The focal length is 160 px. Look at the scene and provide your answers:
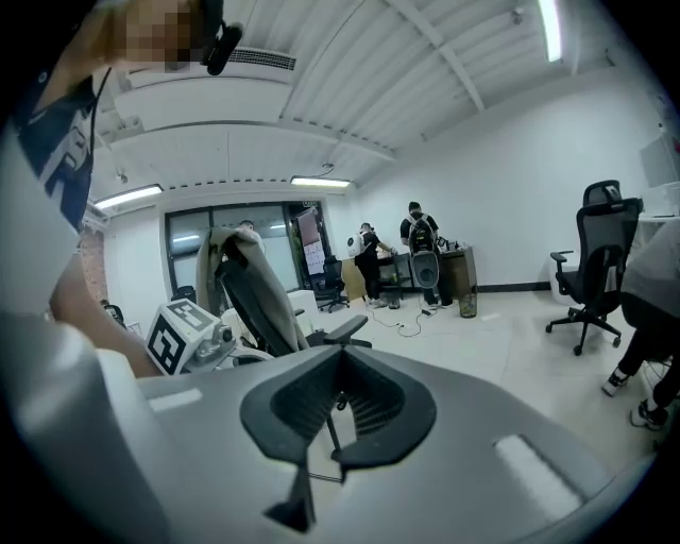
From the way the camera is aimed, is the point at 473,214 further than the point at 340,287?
No

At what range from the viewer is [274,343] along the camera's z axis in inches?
19.95

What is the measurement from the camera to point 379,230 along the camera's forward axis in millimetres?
3453

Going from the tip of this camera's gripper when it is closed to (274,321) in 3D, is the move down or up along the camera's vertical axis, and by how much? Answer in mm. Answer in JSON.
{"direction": "down", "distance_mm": 124}

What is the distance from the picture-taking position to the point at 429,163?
224.3cm

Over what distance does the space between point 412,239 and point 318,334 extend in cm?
159.3

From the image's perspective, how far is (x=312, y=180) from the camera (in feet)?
8.181

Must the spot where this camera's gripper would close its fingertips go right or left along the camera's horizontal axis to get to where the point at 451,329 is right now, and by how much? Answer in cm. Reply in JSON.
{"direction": "right", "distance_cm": 108.6}

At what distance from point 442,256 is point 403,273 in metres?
1.111

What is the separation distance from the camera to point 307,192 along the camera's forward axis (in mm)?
3349

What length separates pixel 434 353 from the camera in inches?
45.70

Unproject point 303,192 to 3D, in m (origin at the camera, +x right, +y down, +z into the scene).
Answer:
(-0.929, -1.686, 3.311)

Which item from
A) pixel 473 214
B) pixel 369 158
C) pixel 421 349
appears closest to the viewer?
pixel 421 349

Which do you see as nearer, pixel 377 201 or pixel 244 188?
pixel 244 188

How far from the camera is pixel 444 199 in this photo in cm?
222.9

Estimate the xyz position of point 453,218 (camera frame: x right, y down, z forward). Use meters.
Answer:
(1.690, -0.795, 2.193)

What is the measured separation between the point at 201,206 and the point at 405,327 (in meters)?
4.033

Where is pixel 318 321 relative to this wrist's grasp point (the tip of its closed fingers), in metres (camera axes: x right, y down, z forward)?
(-0.445, 0.823, 2.485)

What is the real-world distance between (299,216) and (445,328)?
160.15 inches

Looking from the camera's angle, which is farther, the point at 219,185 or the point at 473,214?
the point at 219,185

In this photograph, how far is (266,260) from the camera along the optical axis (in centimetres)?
49.6

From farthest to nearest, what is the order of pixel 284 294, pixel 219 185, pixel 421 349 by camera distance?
pixel 219 185, pixel 421 349, pixel 284 294

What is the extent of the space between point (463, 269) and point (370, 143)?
2.471 meters

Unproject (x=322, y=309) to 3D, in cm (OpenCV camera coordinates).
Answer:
(-49.8, 89.0, 342.7)

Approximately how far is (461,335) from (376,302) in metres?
1.765

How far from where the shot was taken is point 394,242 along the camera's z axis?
3.207 m

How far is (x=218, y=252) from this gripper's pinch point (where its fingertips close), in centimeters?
56.4
